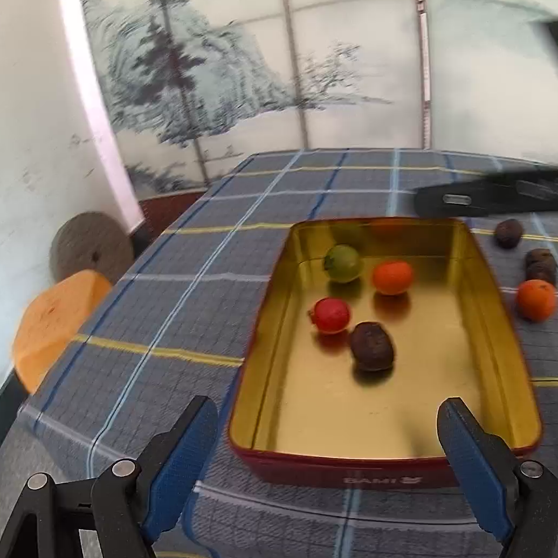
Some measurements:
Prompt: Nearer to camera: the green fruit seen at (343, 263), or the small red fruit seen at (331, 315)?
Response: small red fruit

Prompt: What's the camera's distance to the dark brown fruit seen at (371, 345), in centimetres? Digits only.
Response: 23.2

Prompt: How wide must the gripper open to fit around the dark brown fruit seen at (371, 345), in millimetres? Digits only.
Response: 30

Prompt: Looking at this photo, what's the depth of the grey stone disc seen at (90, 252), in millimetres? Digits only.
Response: 1256

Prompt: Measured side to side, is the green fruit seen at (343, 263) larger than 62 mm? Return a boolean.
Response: False

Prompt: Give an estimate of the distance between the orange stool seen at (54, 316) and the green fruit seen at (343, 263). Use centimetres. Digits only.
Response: 75.7

